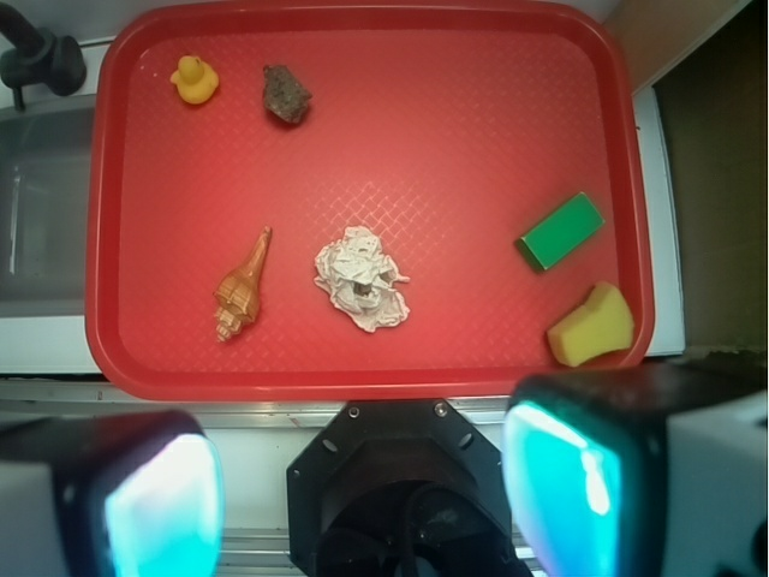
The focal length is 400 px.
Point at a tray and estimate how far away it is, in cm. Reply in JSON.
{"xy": [480, 131], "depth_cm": 29.6}
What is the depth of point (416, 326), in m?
0.287
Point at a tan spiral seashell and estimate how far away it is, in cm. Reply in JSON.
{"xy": [244, 290], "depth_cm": 27.3}
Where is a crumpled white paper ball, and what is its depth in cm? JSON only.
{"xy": [359, 279], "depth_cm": 27.8}
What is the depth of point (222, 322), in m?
0.274
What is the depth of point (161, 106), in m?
0.296
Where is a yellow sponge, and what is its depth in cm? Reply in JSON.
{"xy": [591, 323], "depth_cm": 27.0}
